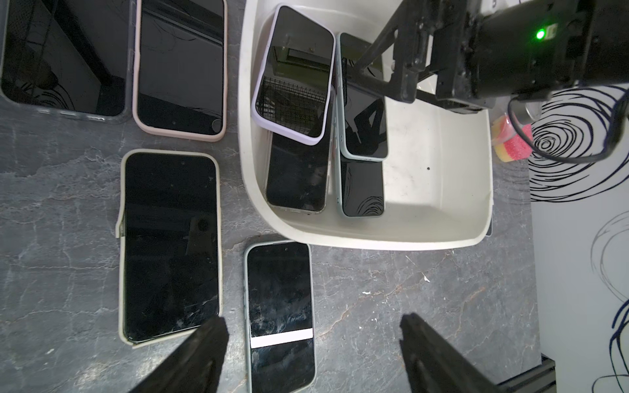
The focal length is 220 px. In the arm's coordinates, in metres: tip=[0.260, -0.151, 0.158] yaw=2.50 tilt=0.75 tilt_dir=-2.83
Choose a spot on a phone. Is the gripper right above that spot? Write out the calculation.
Phone: pixel (278, 269)
Going straight down, the gripper lands at: (244, 268)
Gap right in the image ≈ 0.036 m
Gap up in the image ≈ -0.004 m
Image right, in the arm's axes = (cos(yaw), sin(yaw)) = (cos(2.50), sin(2.50)) = (-0.801, 0.598)
Image up, in the arm's axes = (-sin(yaw), cos(yaw)) = (-0.598, -0.801)
Move = gap right * image right + gap up * image up = 0.036 * (-0.801, 0.598) + (-0.004) * (-0.598, -0.801) = (-0.026, 0.025) m
New position = tip + move = (0.260, -0.151) + (-0.026, 0.025) = (0.234, -0.126) m
Length of the move = sqrt((-0.026)^2 + 0.025^2) = 0.036 m
Lined up (within 0.02 m)? 0.036 >= 0.02, so no
